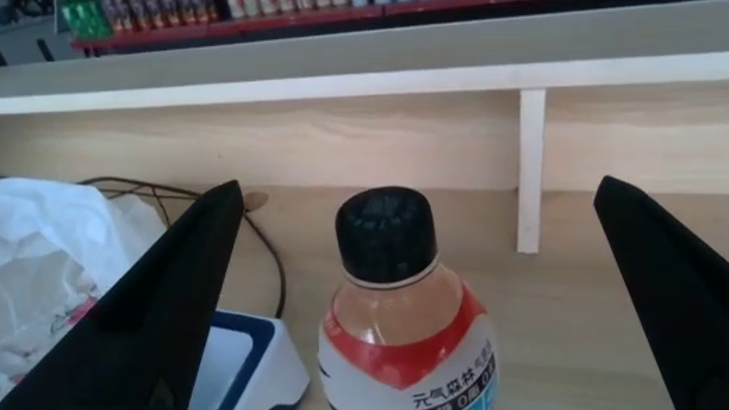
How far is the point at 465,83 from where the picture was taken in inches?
12.41

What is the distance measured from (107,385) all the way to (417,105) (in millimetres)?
409

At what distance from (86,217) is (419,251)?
41.2 cm

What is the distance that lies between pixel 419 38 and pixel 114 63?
33.4cm

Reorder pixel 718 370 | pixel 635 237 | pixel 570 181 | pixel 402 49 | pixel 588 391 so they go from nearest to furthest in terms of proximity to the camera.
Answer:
pixel 718 370 < pixel 635 237 < pixel 588 391 < pixel 402 49 < pixel 570 181

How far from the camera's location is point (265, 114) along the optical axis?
0.52m

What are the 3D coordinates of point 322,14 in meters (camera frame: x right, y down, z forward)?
(-0.128, -0.596, 1.462)

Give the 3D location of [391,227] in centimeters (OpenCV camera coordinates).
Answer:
(0.7, 0.6, 11.9)

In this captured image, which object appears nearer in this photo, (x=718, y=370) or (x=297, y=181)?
(x=718, y=370)

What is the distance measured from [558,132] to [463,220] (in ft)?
0.41

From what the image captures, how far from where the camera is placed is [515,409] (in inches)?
11.27

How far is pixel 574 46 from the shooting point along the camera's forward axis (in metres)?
0.31

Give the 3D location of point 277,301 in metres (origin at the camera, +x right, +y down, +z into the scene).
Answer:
(-0.075, 0.085, 0.410)

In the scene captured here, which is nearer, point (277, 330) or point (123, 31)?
point (277, 330)

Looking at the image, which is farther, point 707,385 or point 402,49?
point 402,49

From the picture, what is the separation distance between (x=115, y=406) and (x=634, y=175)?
486 millimetres

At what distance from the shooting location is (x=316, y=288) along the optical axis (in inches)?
16.31

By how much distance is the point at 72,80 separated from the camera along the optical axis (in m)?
0.48

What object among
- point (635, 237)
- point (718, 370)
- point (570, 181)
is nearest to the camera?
point (718, 370)

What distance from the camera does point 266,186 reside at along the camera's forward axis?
0.58 metres

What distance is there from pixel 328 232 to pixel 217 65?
19.1 cm

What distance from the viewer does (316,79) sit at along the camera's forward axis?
350 millimetres

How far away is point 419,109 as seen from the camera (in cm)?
44.9
